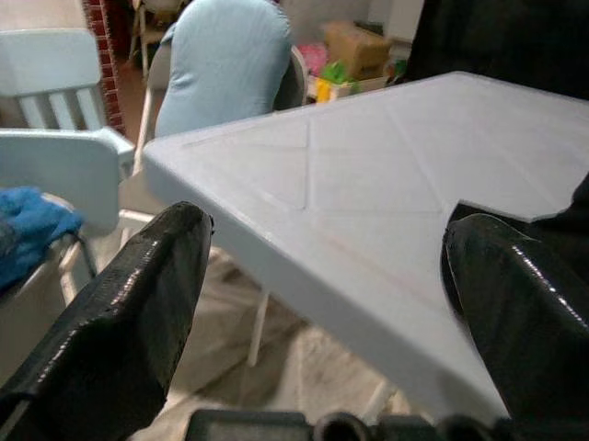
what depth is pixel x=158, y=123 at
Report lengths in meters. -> ~0.935 meters
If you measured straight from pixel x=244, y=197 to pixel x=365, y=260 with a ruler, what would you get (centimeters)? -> ~10.5 centimeters
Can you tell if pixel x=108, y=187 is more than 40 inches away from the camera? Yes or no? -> No
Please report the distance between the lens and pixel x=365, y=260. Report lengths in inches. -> ~9.8 inches
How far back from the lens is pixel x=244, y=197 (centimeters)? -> ~29.0 centimeters
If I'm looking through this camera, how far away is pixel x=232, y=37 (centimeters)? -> ~88.0 centimeters
